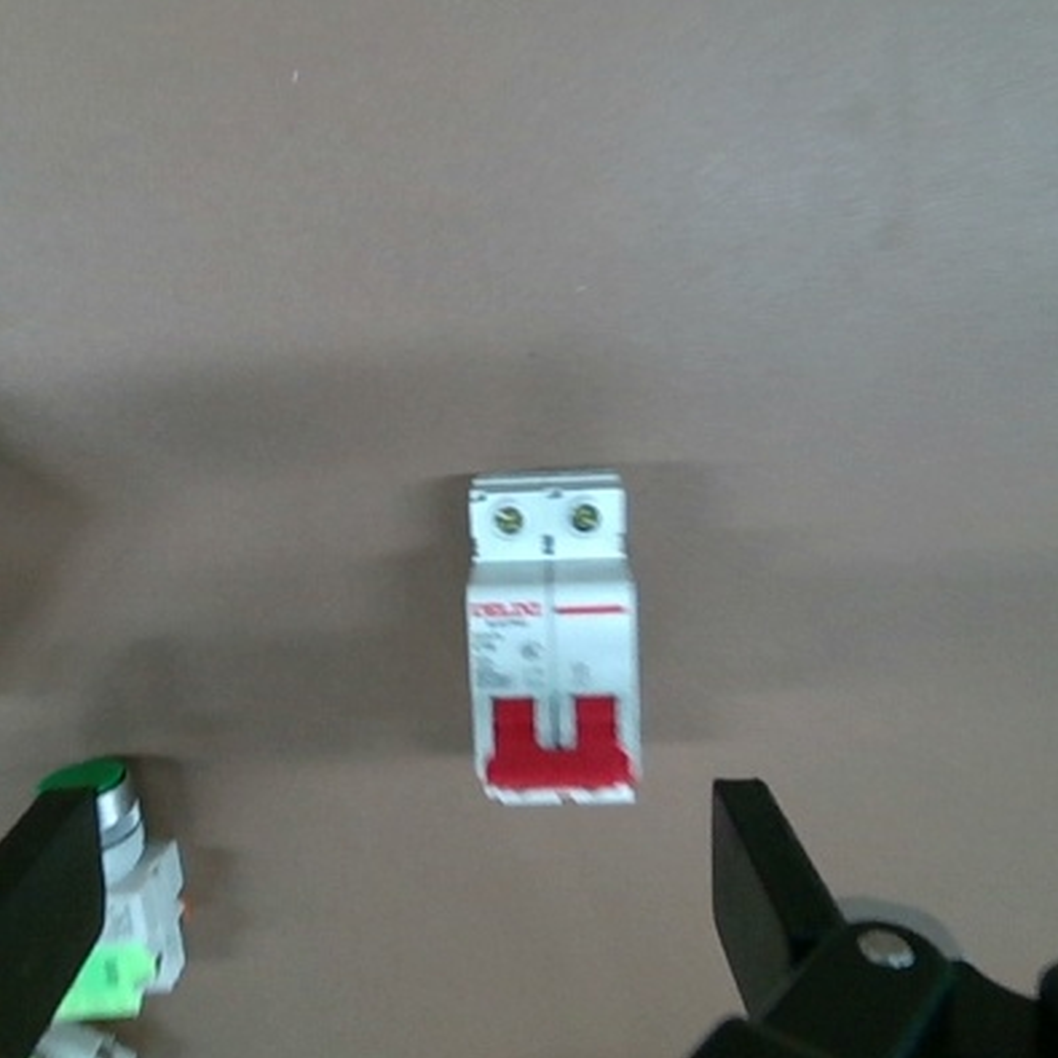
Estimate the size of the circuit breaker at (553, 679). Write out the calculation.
Real span ≈ 7.5 cm
Endpoints: (549, 475), (556, 805)
Apparent span = √((556 − 549)² + (805 − 475)²) = 330 px
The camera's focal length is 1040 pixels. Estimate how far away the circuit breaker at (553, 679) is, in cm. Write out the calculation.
Distance = focal length × real span / apparent span = 1040 × 7.5 / 330 = 23.6 cm
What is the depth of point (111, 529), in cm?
29.7
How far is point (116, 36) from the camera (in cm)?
28.0
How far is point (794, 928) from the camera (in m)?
0.113
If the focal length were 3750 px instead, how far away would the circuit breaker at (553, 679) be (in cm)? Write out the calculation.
Distance = focal length × real span / apparent span = 3750 × 7.5 / 330 = 85.2 cm
